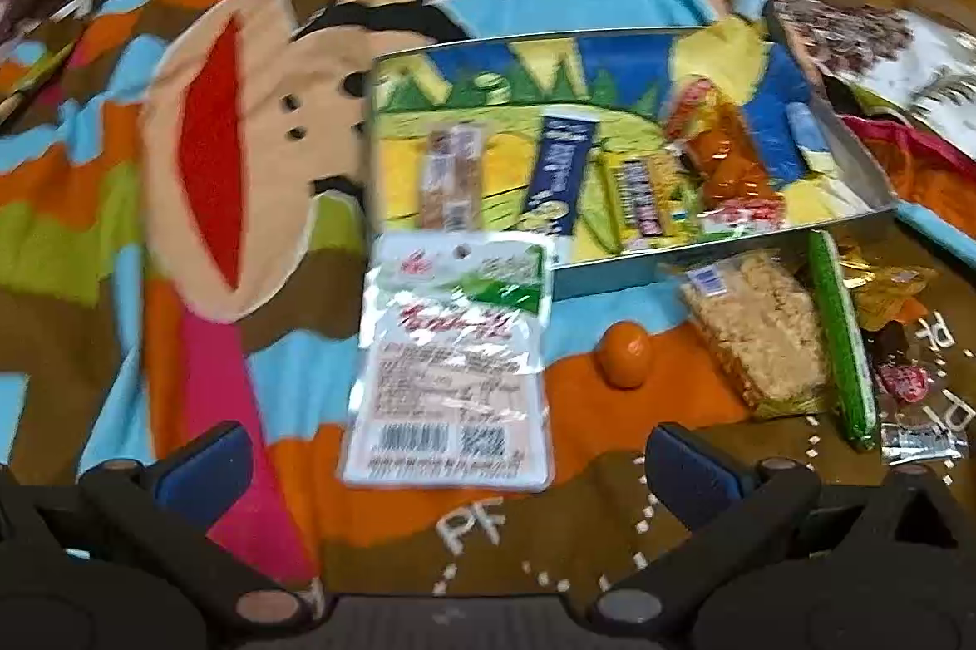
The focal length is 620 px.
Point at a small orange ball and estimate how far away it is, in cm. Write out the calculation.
Position in the image: (625, 354)
Endpoints: (623, 321), (623, 390)
Size in the image = 390 − 321 = 69 px
True size ≈ 3.6 cm
Distance = focal length × true size / size in the image = 620 × 3.6 / 69 = 32.3 cm
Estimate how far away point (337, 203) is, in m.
0.410
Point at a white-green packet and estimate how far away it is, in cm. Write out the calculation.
Position in the image: (450, 357)
Endpoints: (364, 355), (543, 361)
Size in the image = √((543 − 364)² + (361 − 355)²) = 179 px
True size ≈ 9.6 cm
Distance = focal length × true size / size in the image = 620 × 9.6 / 179 = 33.3 cm
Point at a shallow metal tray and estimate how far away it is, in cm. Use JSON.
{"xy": [870, 183], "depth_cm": 37.0}
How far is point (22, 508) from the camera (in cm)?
7.3
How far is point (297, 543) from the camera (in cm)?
23.8
